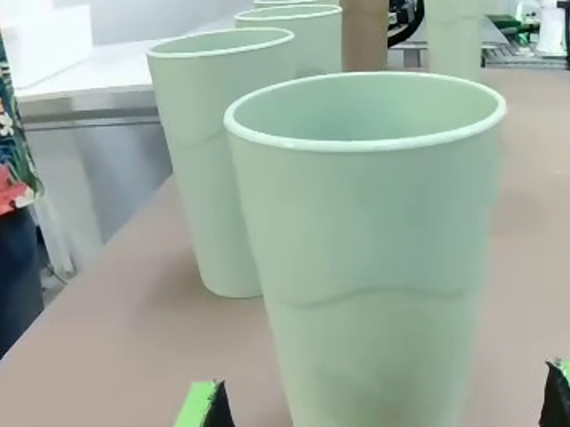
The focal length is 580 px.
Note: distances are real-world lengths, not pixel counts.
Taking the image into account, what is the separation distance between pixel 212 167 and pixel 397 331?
18.7 cm

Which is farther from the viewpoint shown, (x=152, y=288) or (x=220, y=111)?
(x=152, y=288)

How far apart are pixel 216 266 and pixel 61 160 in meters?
1.91

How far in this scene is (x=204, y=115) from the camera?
31.6 cm

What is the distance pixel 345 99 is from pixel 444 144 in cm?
8.2

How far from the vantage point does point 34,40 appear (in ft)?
4.00

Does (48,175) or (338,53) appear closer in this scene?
(338,53)

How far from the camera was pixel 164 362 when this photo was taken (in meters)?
0.33

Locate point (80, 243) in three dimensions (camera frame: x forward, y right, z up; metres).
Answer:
(2.220, -0.816, -0.120)

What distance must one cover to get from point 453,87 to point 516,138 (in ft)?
1.50

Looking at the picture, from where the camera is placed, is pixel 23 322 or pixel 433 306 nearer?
pixel 433 306

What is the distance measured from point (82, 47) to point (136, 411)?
136.1 cm

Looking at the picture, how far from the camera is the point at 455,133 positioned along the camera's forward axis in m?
0.15

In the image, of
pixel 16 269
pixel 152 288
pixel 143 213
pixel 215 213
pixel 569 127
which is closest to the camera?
pixel 215 213

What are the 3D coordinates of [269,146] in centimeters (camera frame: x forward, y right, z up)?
(15.4, -0.4, 1.8)

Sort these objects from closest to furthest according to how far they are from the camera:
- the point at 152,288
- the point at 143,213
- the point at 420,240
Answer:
the point at 420,240, the point at 152,288, the point at 143,213

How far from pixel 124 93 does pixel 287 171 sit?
3.360 feet

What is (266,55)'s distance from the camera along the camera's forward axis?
0.31m

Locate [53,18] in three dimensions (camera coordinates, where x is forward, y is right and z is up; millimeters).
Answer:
(1309, -580, 480)

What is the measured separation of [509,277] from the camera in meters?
0.37

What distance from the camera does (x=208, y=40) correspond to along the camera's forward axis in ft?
1.22

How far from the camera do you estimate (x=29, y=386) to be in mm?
311

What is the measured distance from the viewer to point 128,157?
2.31 m
